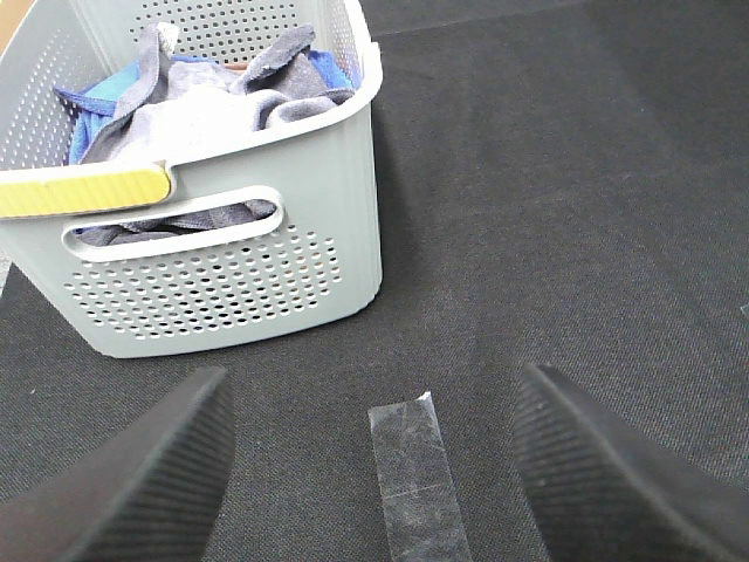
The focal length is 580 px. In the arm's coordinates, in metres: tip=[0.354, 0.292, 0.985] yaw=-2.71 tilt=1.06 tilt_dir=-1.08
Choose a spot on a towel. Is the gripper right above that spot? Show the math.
Towel: at (206, 116)
Spot straight below the gripper: below the picture
Error right in the picture ≈ -0.132 m
Error up in the picture ≈ 0.297 m
Picture right, in the arm's axes = (cos(yaw), sin(yaw)) = (cos(-2.71), sin(-2.71)) = (-0.908, -0.418)
Picture up, in the arm's axes = (-sin(yaw), cos(yaw)) = (0.418, -0.908)
Move = error right × picture right + error up × picture up = -0.132 × (-0.908, -0.418) + 0.297 × (0.418, -0.908) = (0.244, -0.214) m
New position = tip + move = (0.354, 0.292) + (0.244, -0.214) = (0.598, 0.078) m
Distance to move = √(0.244² + (-0.214)²) = 0.325 m
Lined up (within 0.02 m)? 0.325 ≥ 0.02, so no
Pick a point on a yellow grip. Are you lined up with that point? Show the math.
Yellow grip: at (83, 190)
Spot straight below the gripper: below the picture
Error right in the picture ≈ -0.145 m
Error up in the picture ≈ 0.153 m
Picture right, in the arm's axes = (cos(yaw), sin(yaw)) = (cos(-2.71), sin(-2.71)) = (-0.908, -0.418)
Picture up, in the arm's axes = (-sin(yaw), cos(yaw)) = (0.418, -0.908)
Move = error right × picture right + error up × picture up = -0.145 × (-0.908, -0.418) + 0.153 × (0.418, -0.908) = (0.196, -0.078) m
New position = tip + move = (0.354, 0.292) + (0.196, -0.078) = (0.550, 0.214) m
Distance to move = √(0.196² + (-0.078)²) = 0.211 m
Lined up (within 0.02 m)? 0.211 ≥ 0.02, so no
